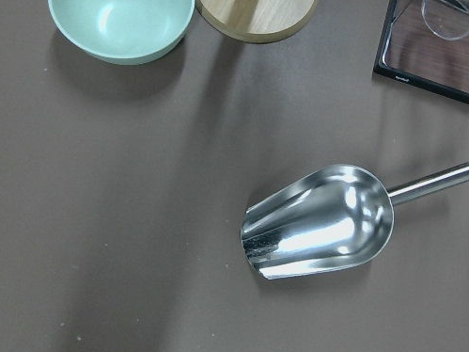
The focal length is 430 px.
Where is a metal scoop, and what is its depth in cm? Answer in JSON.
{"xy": [328, 222], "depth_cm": 42.0}
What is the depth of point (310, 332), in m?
0.422
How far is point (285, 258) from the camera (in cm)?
41.8
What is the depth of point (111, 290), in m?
0.403
